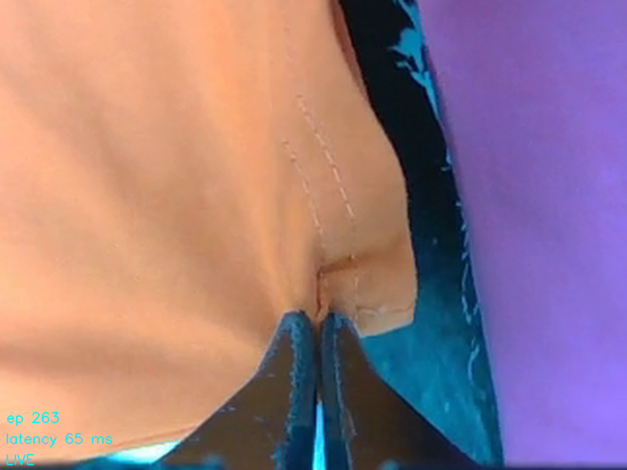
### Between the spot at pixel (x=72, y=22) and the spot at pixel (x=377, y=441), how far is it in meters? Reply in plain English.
Straight line: 0.142 m.

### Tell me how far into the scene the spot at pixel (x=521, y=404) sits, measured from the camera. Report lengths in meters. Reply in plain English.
That's 0.158 m.

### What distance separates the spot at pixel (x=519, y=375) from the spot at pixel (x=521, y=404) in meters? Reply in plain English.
Close to 0.007 m.

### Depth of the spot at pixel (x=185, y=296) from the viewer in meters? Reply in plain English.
Approximately 0.198 m.

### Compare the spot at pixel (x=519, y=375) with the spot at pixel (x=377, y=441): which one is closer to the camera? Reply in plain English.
It's the spot at pixel (x=377, y=441).

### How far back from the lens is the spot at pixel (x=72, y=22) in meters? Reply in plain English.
I'd say 0.186 m.

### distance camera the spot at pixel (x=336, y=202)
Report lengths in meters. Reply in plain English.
Roughly 0.168 m.

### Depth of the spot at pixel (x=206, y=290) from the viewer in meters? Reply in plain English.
0.198 m from the camera.

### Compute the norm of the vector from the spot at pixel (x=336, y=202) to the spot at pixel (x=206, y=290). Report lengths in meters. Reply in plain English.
They're about 0.049 m apart.

